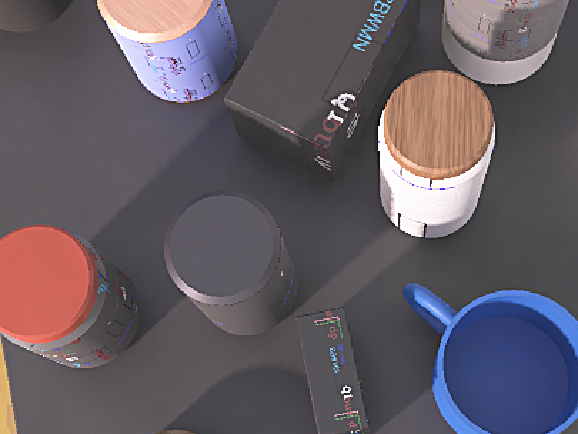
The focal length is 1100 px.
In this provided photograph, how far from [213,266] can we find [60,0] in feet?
0.902

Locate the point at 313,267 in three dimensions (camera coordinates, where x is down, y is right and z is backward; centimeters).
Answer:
(3.3, 1.6, -72.9)

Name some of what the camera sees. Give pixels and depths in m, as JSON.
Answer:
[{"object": "mug", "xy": [507, 366], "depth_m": 0.698}, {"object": "can", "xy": [231, 261], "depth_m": 0.609}, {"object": "jar", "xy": [434, 152], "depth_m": 0.591}]

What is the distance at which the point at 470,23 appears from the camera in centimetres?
67.7

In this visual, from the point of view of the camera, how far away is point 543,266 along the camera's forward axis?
0.716 m

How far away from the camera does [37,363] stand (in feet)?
2.392

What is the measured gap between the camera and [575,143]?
734 mm

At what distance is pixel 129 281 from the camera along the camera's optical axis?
0.715 metres

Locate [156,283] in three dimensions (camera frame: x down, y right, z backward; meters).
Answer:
(0.044, -0.089, -0.736)

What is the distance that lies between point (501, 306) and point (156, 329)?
0.225 metres

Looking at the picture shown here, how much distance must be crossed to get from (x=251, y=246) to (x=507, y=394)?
202mm

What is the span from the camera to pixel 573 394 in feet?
2.182

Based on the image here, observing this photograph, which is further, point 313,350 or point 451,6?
point 451,6

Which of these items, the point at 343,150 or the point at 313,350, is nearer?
the point at 313,350

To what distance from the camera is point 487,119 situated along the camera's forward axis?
594 mm

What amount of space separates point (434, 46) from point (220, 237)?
239 millimetres

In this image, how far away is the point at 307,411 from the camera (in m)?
0.706
